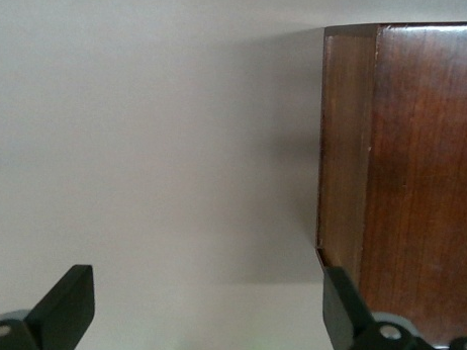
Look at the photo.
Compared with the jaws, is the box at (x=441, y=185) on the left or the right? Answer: From what I can see, right.
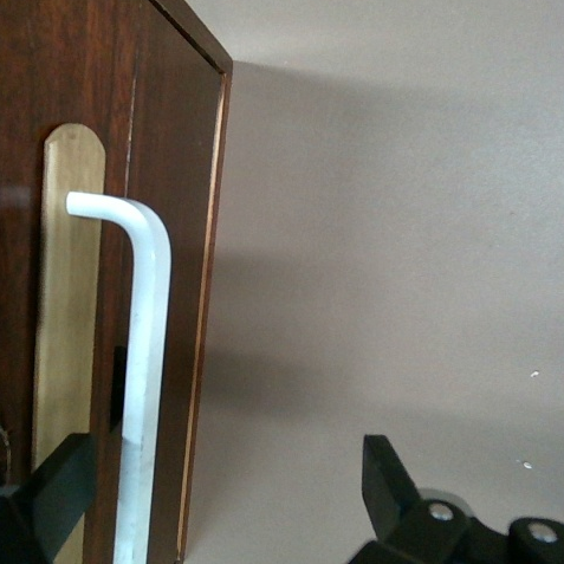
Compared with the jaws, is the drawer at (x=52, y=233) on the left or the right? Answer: From what I can see, left.
